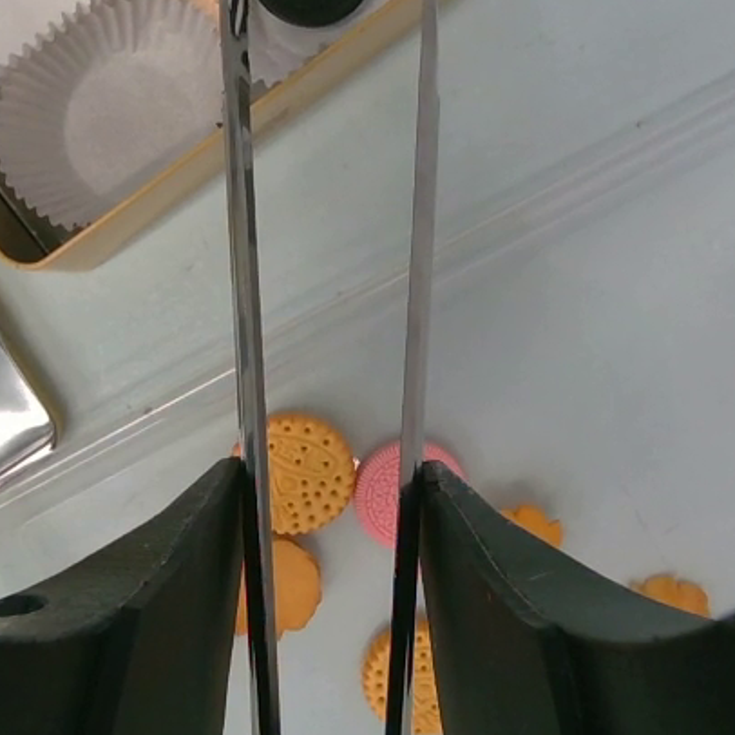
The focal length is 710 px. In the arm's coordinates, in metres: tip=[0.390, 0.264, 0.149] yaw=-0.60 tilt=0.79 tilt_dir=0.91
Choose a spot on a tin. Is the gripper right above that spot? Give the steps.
Tin: at (111, 230)
Going straight down, the gripper lands at: (314, 403)
Error right in the image ≈ -0.067 m
Error up in the image ≈ 0.062 m
Image right, in the arm's axes = (cos(yaw), sin(yaw)) = (cos(-0.60), sin(-0.60)) = (0.825, -0.565)
Image up, in the arm's axes = (-sin(yaw), cos(yaw)) = (0.565, 0.825)
Move = error right * image right + error up * image up = -0.067 * (0.825, -0.565) + 0.062 * (0.565, 0.825) = (-0.020, 0.089) m
Goal = tip + move = (0.390, 0.264) + (-0.020, 0.089) = (0.370, 0.353) m
Distance to move = sqrt((-0.020)^2 + 0.089^2) = 0.091 m
Lined up (within 0.02 m)? 0.091 >= 0.02, so no
